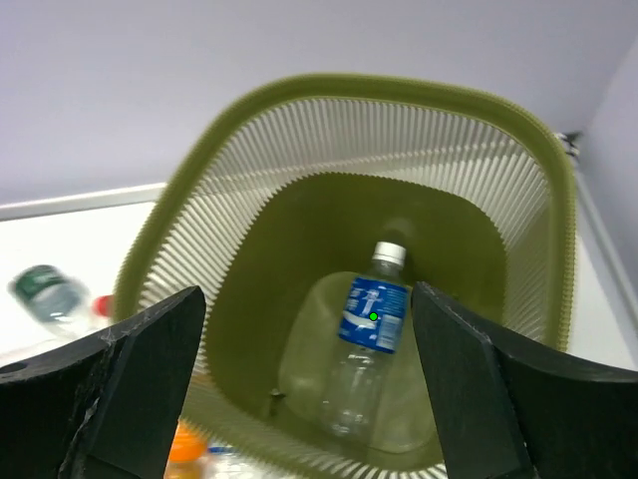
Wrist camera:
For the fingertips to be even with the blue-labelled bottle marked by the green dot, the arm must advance 121 millimetres.
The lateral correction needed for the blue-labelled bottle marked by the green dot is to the right.
